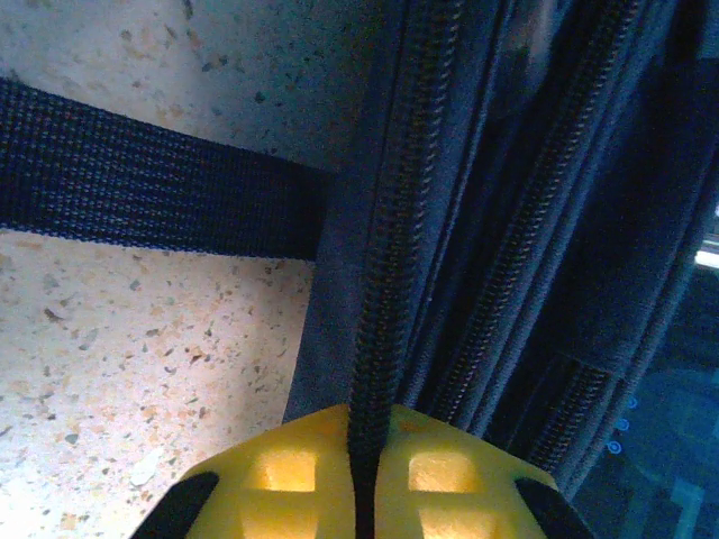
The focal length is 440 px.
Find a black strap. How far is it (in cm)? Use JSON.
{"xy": [91, 174], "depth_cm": 8.3}
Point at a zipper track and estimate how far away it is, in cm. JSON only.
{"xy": [433, 36], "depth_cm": 6.2}
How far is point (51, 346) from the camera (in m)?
0.087
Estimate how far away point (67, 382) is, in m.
0.092
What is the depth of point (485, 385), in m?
0.101
